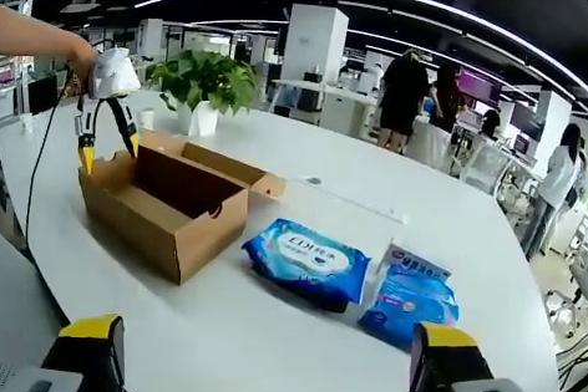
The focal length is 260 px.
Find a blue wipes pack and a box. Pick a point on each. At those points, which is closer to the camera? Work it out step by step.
Blue wipes pack: at (323, 270), depth ≈ 33.4 cm
Box: at (176, 209), depth ≈ 47.9 cm
Comparison: 33.4 < 47.9
Answer: blue wipes pack
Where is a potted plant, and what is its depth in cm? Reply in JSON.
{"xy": [206, 84], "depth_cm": 74.7}
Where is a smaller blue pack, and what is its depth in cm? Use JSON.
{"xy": [411, 296], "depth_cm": 28.5}
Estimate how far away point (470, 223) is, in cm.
61.0
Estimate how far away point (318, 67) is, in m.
4.86
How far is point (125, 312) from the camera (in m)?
0.27
